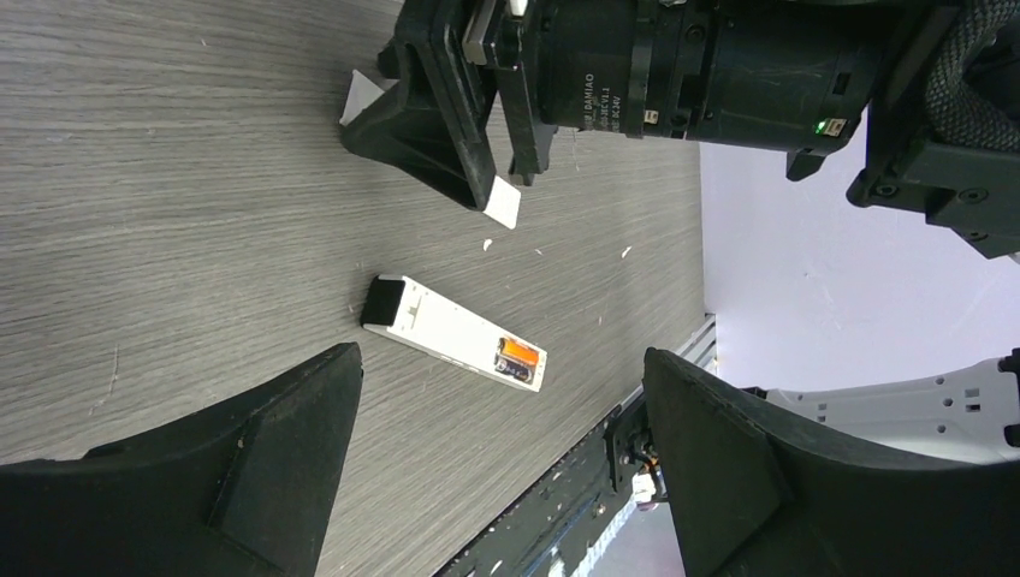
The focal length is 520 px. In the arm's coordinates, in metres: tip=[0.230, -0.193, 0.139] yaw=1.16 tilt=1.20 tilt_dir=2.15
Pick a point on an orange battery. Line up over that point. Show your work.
Orange battery: at (522, 354)
Where the gripper would land: (261, 336)
Gap right in the image: about 0.168 m
Gap up in the image: about -0.020 m
Image right, in the arm's axes = (cos(yaw), sin(yaw)) = (cos(1.16), sin(1.16)) = (0.399, 0.917)
Image up, in the arm's axes = (-sin(yaw), cos(yaw)) = (-0.917, 0.399)
Move = gap right * image right + gap up * image up = 0.168 * (0.399, 0.917) + (-0.020) * (-0.917, 0.399) = (0.085, 0.146) m
Target = tip + move = (0.230, -0.193) + (0.085, 0.146) = (0.315, -0.047) m
Distance to move = sqrt(0.085^2 + 0.146^2) = 0.169 m
Lined up before moving (within 0.02 m)? 0.169 >= 0.02, so no
